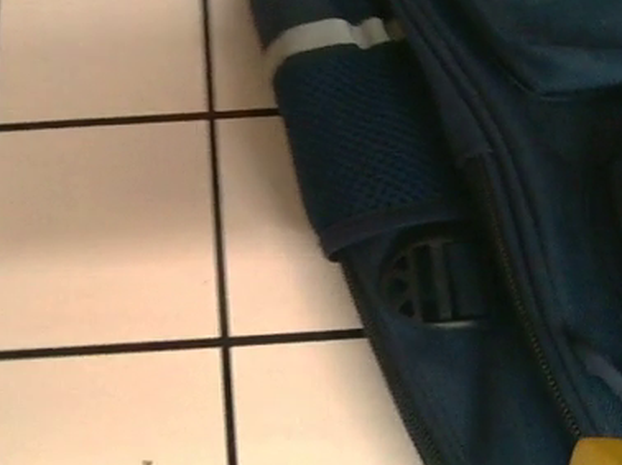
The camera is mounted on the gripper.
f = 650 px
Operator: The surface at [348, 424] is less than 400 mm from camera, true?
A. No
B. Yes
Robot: B
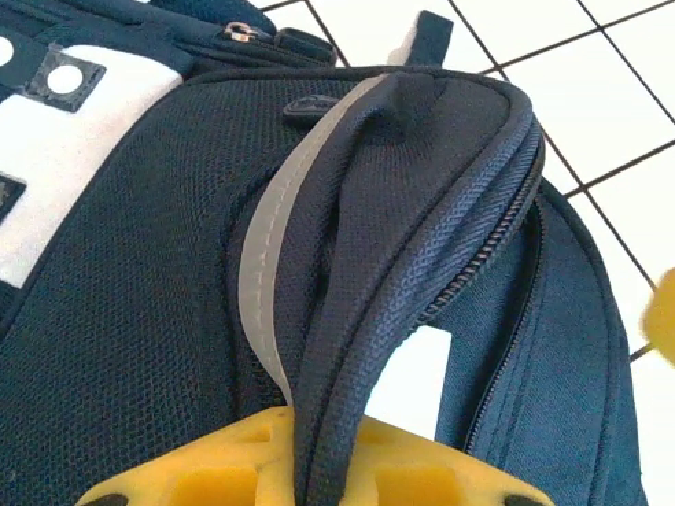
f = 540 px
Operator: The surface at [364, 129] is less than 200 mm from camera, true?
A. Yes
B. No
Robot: A
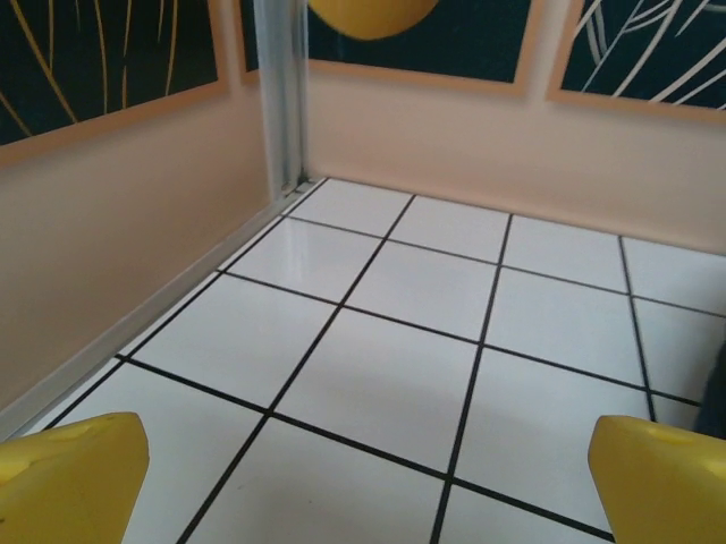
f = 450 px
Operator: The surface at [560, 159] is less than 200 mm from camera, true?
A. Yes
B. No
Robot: B
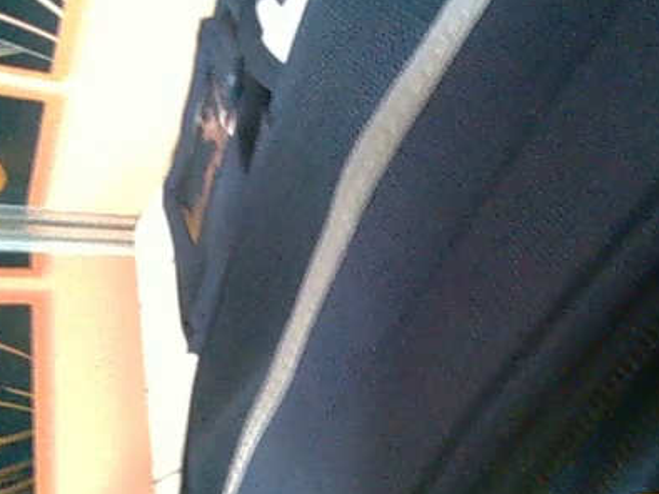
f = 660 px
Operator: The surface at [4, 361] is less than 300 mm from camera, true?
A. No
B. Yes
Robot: A
